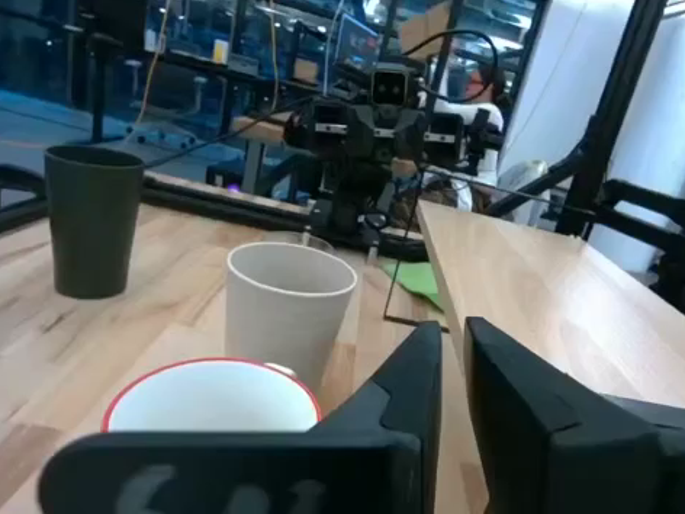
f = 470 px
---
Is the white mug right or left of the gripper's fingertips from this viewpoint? left
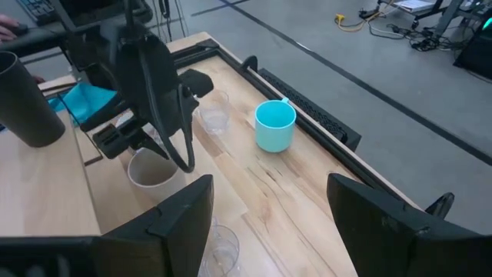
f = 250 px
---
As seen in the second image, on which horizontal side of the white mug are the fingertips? right
